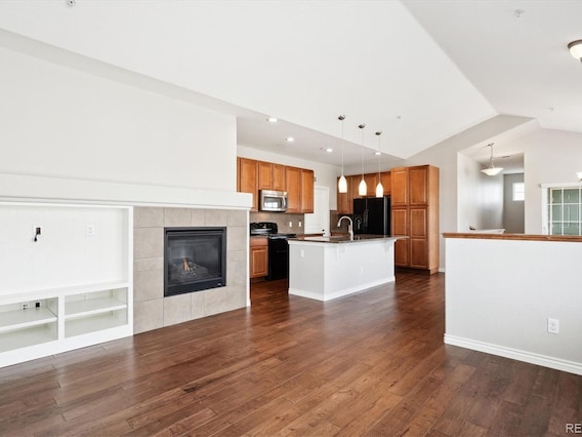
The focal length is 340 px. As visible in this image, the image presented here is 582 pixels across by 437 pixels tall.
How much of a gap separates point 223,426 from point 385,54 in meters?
4.29

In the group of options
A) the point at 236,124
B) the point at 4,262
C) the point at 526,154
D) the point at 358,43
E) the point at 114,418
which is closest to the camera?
the point at 114,418

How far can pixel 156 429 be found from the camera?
2065 millimetres

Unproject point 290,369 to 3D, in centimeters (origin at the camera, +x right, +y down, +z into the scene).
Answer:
(0, 126, 284)

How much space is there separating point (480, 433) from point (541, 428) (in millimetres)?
399

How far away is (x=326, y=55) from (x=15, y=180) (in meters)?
3.37

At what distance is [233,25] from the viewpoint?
329cm

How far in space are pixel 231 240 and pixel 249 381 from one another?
2.31m

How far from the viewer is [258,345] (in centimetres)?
338

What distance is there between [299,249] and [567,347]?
3.59m

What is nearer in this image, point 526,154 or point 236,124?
point 236,124

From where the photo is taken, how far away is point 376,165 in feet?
28.5

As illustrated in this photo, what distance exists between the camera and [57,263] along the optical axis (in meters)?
3.48

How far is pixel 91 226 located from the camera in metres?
3.70

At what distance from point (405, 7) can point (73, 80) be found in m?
3.41

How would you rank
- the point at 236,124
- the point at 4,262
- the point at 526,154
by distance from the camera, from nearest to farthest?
the point at 4,262 → the point at 236,124 → the point at 526,154

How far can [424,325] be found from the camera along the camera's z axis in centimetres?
394

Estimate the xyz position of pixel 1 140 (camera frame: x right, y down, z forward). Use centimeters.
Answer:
(-252, -68, 307)

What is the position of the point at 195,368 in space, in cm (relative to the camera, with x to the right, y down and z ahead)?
(-80, 126, 289)

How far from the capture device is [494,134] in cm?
711

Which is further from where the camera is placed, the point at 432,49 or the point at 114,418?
the point at 432,49

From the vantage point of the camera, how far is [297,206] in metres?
7.66

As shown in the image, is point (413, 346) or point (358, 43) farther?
point (358, 43)
